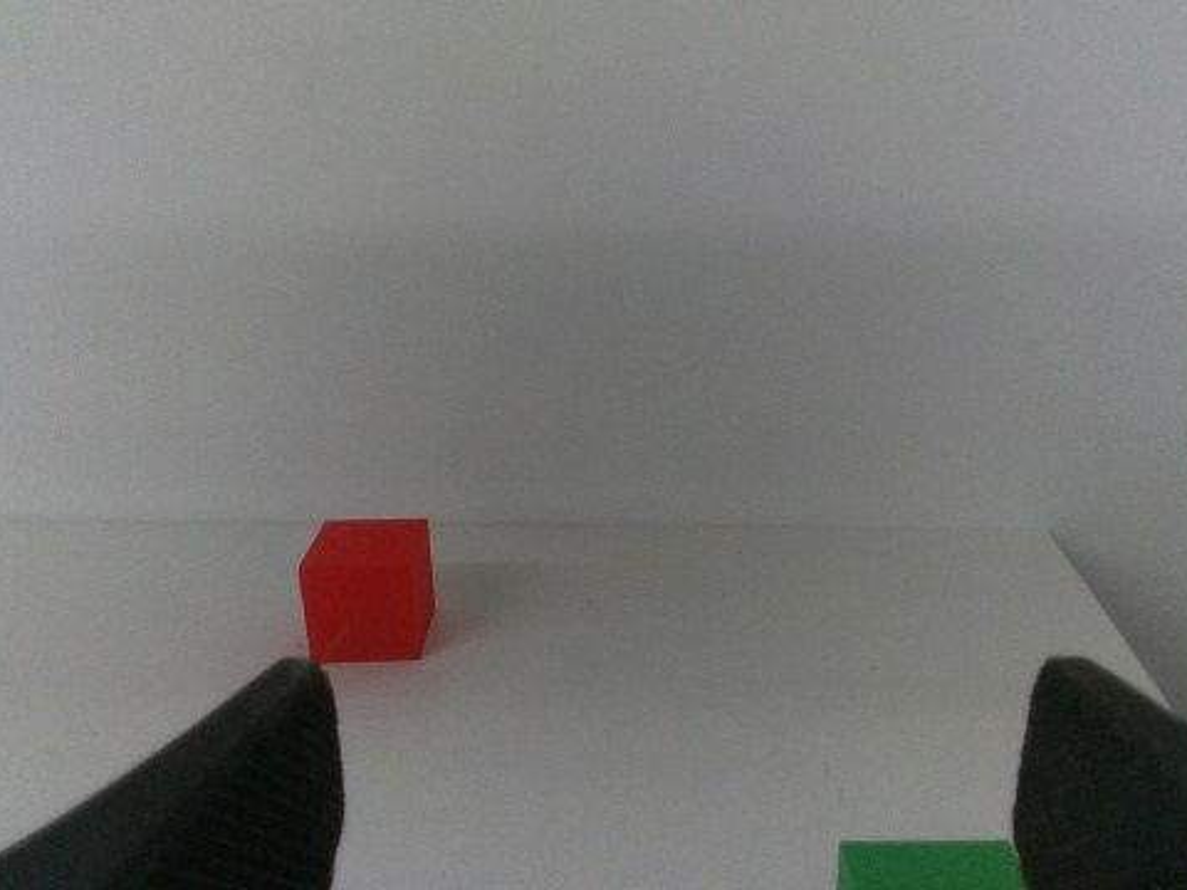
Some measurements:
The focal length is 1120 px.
> I'm curious how wide the red cube is.
5.8 cm.
> Give the depth of the red cube relative to the camera.
50.7 cm.
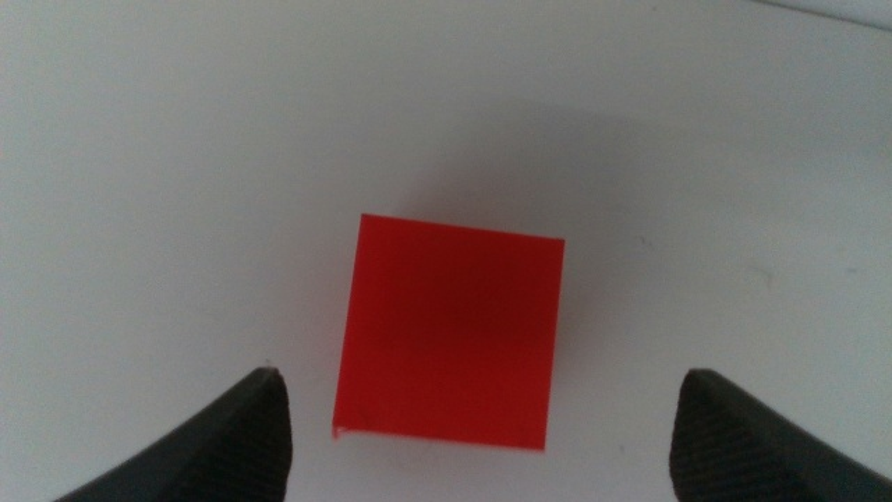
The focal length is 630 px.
> Give the depth of the red cube relative to the camera.
15.2 cm.
